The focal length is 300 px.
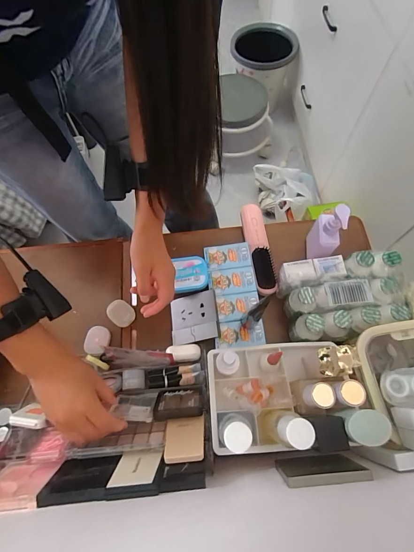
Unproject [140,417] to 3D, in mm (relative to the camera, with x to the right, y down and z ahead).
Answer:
(-91, 193, 404)

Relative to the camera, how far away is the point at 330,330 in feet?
1.516

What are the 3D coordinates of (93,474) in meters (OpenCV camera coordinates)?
(-0.139, 0.244, 0.362)

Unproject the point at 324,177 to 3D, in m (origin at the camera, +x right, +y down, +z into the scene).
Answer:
(0.430, -0.361, 1.086)

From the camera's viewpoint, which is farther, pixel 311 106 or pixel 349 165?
pixel 311 106

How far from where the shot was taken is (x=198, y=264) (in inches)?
21.68

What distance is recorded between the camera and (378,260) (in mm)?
494

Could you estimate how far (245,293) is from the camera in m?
0.538

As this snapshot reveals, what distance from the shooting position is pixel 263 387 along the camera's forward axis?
41.1 cm

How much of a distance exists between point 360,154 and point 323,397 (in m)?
0.750

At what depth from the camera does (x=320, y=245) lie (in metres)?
0.521

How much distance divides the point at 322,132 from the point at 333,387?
997mm

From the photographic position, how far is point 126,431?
40.9 centimetres

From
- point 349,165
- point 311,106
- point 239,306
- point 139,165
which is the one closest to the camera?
point 139,165

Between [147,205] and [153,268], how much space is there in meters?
0.087

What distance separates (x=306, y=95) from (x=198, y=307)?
3.618ft

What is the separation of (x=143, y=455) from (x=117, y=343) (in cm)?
21.3

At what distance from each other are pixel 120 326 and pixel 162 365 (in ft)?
0.370

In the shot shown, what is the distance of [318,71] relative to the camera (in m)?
1.073

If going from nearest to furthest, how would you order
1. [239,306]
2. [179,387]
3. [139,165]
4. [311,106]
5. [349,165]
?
[139,165], [179,387], [239,306], [349,165], [311,106]

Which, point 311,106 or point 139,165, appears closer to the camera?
point 139,165

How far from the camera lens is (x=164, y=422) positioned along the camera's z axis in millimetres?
415
